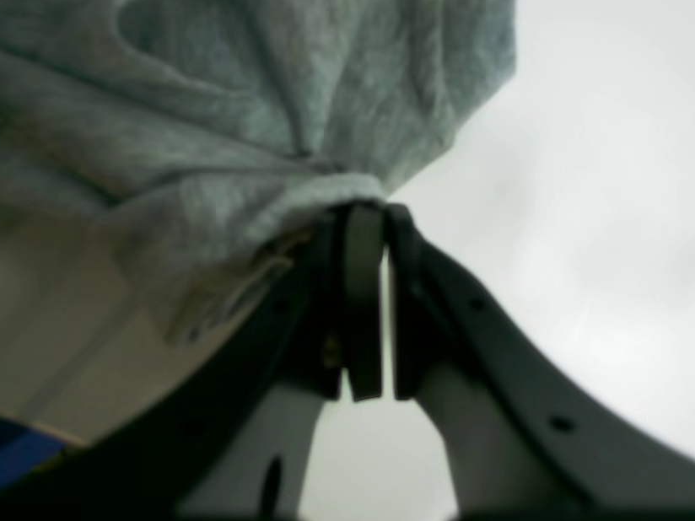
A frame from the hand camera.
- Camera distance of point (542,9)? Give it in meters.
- 0.159 meters
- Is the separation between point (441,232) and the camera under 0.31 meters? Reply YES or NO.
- YES
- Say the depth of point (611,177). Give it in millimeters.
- 167 millimeters
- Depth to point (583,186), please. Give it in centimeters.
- 16.7 centimeters
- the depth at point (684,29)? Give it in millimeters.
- 162 millimeters
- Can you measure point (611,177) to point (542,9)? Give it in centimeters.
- 6.6 centimeters
